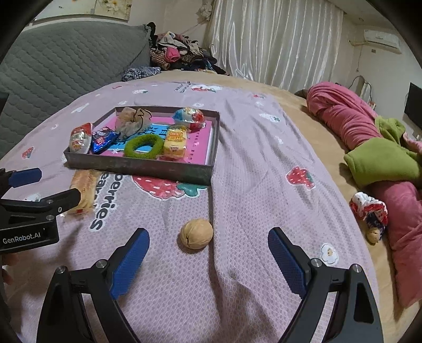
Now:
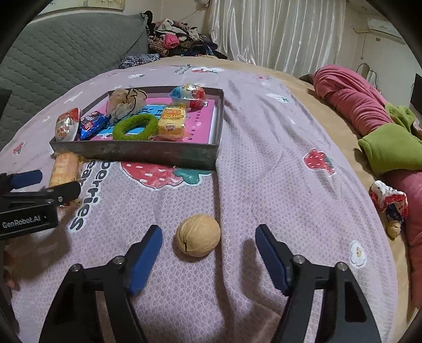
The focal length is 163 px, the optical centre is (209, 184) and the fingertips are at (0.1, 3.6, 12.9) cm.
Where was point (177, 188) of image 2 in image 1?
[180, 199]
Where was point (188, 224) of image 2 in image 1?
[191, 224]
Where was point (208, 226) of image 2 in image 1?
[204, 226]
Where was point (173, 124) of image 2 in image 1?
[177, 146]
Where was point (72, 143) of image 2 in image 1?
[86, 156]
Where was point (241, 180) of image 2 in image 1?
[230, 194]
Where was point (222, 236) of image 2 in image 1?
[214, 234]
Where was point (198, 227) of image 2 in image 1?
[197, 226]
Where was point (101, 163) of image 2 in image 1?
[114, 175]
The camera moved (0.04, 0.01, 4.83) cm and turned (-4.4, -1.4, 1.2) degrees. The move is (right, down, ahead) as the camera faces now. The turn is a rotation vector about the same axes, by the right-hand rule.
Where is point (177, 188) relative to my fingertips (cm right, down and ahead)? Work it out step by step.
Match in image 1: (180, 199)
Lens distortion: small
Without the rotation = (180, 199) rotated by (4.4, 1.4, -1.2) degrees = (184, 187)
Disparity in x = 184 - 177 = 7 px, too small to triangulate
Depth by eye ~ 17.0 cm
Right of the camera = (x - centre x) * depth / focal length = (177 - 209) * 17.0 / 163 = -3.3 cm
Down from the camera = (y - centre y) * depth / focal length = (188 - 184) * 17.0 / 163 = 0.4 cm
Offset = (right, down, depth) - fingertips = (-3.3, 0.4, 17.0) - (0.1, 3.6, 12.9) = (-3.4, -3.2, 4.1) cm
Between the fingers? no
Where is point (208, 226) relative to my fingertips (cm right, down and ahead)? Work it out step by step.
Match in image 1: (204, 226)
Lens distortion: small
Without the rotation = (204, 226) rotated by (4.4, 1.4, -1.2) degrees = (209, 213)
Disparity in y = 213 - 226 = -13 px
Pixels from centre = 213 - 184 = 29 px
Depth = (focal length * move down - pixels from centre * move ahead) / disparity = (163 * 0.01 - 29 * 4.83) / (-13) = (1.63 - 140.07) / (-13) = -138.44 / (-13) = 10.6 cm
Right of the camera = (x - centre x) * depth / focal length = (208 - 209) * 10.6 / 163 = -0.1 cm
Down from the camera = (y - centre y) * depth / focal length = (226 - 184) * 10.6 / 163 = 2.7 cm
Offset = (right, down, depth) - fingertips = (-0.1, 2.7, 10.6) - (0.1, 3.6, 12.9) = (-0.2, -0.9, -2.3) cm
Between the fingers? maybe
